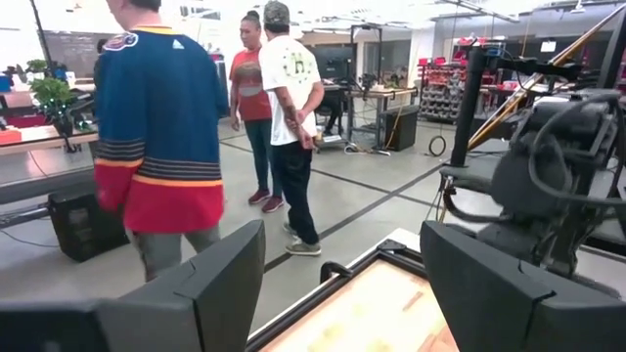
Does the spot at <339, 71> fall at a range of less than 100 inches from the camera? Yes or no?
no
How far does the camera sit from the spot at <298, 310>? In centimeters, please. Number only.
69.0
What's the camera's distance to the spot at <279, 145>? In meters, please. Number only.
2.054
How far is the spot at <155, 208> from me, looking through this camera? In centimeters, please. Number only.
100.6
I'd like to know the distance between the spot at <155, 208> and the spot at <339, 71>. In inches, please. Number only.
179.2
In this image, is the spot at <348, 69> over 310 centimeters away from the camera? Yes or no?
yes
